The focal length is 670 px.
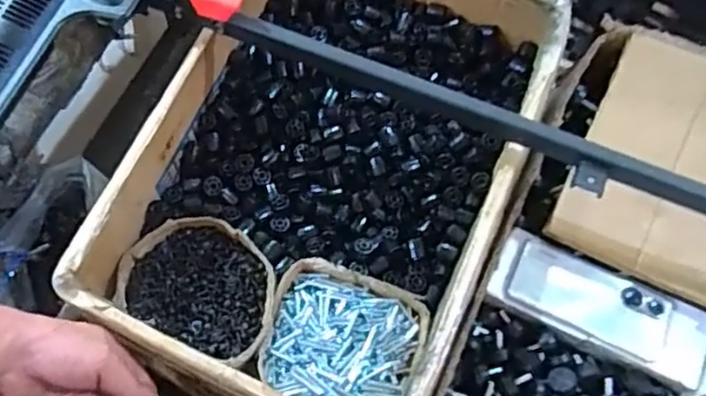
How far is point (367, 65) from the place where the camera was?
0.65 meters

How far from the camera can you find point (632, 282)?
0.74m

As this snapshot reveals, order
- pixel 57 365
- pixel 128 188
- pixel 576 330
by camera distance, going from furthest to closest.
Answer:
pixel 576 330 → pixel 128 188 → pixel 57 365

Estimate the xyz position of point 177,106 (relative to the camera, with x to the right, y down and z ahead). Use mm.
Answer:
(-184, -96, 686)

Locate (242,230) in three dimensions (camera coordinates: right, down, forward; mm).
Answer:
(-123, 36, 729)

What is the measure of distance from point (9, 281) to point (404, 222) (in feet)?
1.43

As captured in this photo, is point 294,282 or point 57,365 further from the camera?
point 294,282

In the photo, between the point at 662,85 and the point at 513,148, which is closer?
the point at 513,148

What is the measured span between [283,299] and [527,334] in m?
0.27

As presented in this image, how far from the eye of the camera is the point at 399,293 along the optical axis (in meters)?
0.71

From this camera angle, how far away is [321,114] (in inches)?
30.62

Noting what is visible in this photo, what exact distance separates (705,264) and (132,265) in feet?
1.94

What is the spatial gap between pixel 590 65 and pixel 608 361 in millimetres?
332

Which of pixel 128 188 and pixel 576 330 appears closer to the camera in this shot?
pixel 128 188

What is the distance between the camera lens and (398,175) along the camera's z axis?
773mm

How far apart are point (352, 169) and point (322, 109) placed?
7.9cm

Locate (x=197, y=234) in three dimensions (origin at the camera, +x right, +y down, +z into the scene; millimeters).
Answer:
(-173, 40, 730)

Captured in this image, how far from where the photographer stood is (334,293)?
0.72 metres

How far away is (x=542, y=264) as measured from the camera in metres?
0.73

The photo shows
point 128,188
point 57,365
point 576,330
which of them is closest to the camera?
point 57,365

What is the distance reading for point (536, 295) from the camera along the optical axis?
0.72 m

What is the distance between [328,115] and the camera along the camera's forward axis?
778 millimetres

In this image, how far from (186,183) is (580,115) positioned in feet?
1.51
